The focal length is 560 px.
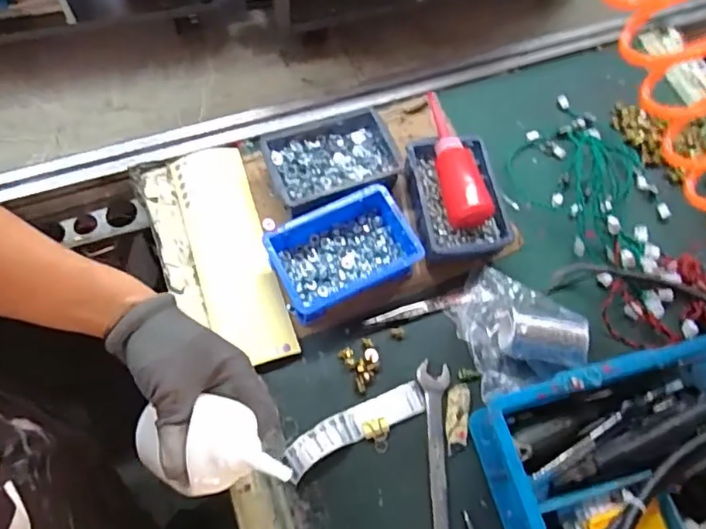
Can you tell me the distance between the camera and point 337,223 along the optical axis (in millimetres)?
627

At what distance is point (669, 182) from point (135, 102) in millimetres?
684

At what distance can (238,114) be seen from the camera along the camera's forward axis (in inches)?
28.44

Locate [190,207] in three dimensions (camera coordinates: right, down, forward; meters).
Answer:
(-0.187, -0.065, 0.643)

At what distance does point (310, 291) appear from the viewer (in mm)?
600

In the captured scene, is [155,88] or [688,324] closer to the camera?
[688,324]

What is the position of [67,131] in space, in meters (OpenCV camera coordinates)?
(-0.356, -0.166, 0.694)

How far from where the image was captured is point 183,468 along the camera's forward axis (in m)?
0.361

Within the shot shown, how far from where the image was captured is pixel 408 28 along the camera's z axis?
0.756 meters

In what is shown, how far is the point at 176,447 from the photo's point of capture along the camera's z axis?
35.9 cm

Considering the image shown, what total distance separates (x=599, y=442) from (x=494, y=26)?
585 mm

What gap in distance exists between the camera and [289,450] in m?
0.546

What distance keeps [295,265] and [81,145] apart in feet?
1.061

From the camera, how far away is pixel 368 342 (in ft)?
1.972

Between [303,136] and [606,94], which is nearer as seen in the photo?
[303,136]

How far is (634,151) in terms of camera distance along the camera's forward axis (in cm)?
72.6

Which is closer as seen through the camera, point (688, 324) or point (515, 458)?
point (515, 458)

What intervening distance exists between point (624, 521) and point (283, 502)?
0.976ft

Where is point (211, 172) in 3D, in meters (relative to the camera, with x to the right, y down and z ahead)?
(-0.165, -0.108, 0.653)

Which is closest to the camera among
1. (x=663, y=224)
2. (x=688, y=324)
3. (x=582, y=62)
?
(x=688, y=324)

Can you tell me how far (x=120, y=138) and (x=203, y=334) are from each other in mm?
413

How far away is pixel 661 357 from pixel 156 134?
0.620 meters

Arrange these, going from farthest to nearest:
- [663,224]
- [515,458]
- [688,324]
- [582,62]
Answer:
[582,62] > [663,224] > [688,324] > [515,458]
